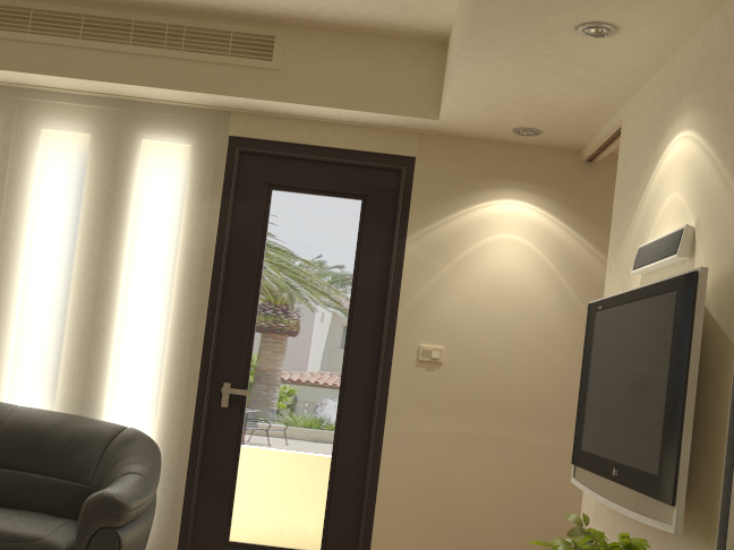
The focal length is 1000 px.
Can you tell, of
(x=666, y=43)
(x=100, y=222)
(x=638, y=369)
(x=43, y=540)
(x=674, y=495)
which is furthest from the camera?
(x=100, y=222)

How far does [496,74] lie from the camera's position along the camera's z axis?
430cm

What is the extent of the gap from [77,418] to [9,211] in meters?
1.21

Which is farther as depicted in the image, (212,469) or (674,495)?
(212,469)

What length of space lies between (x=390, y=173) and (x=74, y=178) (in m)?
1.69

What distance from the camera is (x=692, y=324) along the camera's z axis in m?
2.86

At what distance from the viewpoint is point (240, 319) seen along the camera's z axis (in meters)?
5.36

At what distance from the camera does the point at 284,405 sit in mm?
5354

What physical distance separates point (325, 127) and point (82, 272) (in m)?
1.51

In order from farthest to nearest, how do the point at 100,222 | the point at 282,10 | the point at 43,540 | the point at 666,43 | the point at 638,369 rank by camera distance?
the point at 100,222 → the point at 282,10 → the point at 43,540 → the point at 666,43 → the point at 638,369

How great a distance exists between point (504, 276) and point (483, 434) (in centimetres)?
84

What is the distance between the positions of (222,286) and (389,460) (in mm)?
1278

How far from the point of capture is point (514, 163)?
5.43 meters

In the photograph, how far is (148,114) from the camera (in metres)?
5.43

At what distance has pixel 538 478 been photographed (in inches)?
207

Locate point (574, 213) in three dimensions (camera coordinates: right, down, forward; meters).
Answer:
(1.11, -0.33, 5.41)

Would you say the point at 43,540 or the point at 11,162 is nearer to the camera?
the point at 43,540

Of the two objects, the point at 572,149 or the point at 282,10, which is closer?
the point at 282,10

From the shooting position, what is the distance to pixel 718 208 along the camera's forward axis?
3.10 meters

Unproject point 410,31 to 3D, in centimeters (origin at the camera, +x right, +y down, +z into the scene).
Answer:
(22, -121, 507)

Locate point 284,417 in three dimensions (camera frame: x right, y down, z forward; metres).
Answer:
(-0.44, 0.76, 5.35)

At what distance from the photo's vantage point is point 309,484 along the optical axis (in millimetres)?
5312

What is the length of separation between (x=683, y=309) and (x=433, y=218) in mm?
2558
